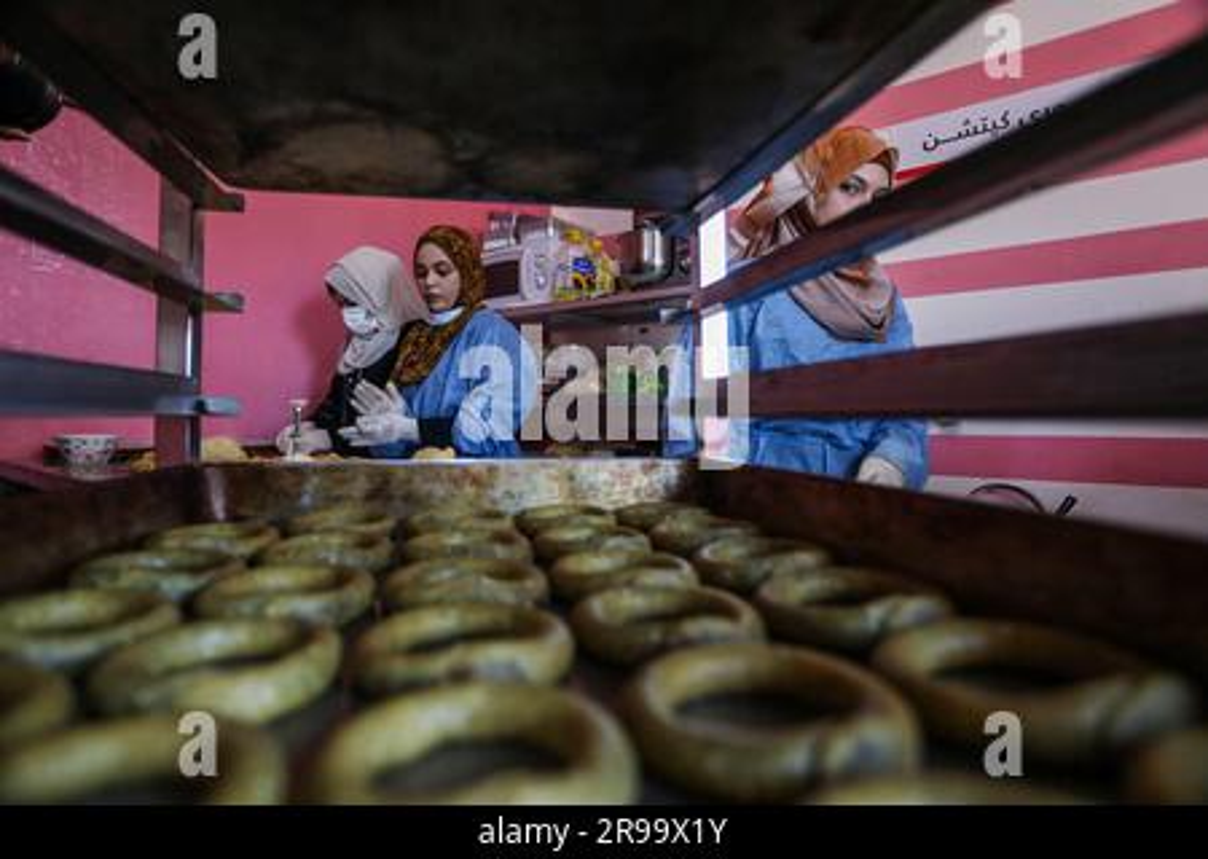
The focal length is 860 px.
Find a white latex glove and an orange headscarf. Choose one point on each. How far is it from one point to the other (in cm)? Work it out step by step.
White latex glove: pixel (379, 430), depth ~ 187.8 cm
Orange headscarf: pixel (793, 221), depth ~ 154.3 cm
Offset in the image plane ~ 91.3 cm
Depth offset = 187.8 - 154.3 = 33.5 cm
Total distance = sqrt(offset in the image plane**2 + depth offset**2) = sqrt(91.3**2 + 33.5**2) = 97.3 cm
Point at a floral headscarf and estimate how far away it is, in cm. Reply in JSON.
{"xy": [471, 299], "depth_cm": 200.1}
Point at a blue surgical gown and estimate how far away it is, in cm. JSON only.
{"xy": [809, 436], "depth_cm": 147.3}
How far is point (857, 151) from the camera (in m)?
1.450
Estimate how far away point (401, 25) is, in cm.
72.1
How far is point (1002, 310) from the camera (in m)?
1.607
